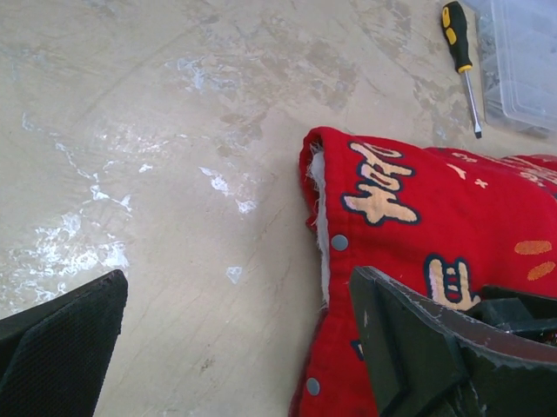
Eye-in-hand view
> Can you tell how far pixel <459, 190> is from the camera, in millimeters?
Looks like 321mm.
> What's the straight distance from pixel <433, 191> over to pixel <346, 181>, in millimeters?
Close to 74mm.
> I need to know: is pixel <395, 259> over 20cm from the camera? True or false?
True.
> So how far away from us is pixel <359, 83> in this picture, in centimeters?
Around 48cm.
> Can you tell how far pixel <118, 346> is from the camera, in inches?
It's about 12in away.
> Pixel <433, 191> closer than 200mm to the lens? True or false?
False.
